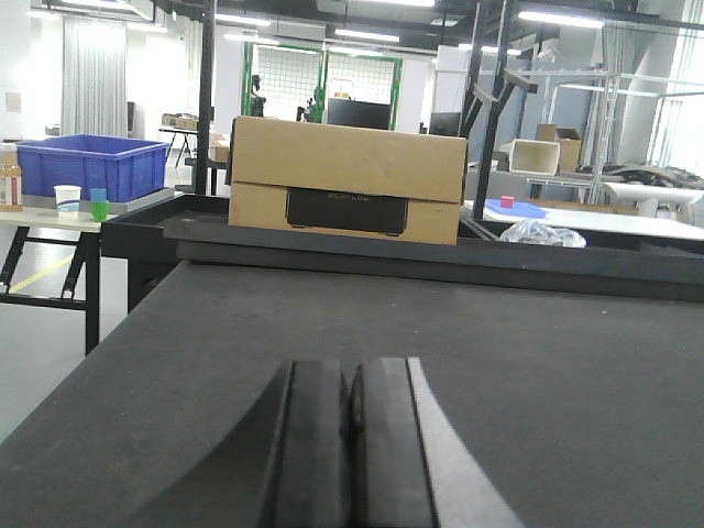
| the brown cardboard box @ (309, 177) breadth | 21 cm |
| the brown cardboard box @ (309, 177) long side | 45 cm |
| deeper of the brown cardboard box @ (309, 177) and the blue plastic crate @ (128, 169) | the blue plastic crate |
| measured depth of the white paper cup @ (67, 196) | 155 cm |
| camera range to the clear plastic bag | 189 cm |
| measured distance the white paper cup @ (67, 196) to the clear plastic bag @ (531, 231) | 148 cm |
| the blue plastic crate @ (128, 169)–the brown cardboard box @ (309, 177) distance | 88 cm |
